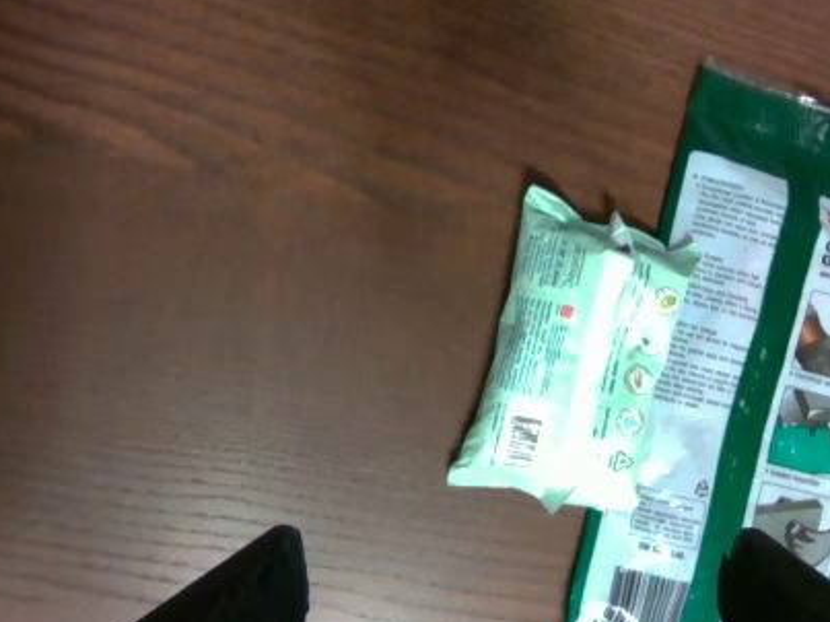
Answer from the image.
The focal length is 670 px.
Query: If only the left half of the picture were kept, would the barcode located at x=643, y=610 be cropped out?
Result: yes
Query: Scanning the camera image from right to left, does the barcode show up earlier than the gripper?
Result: yes
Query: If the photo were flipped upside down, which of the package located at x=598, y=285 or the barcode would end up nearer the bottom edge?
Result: the package
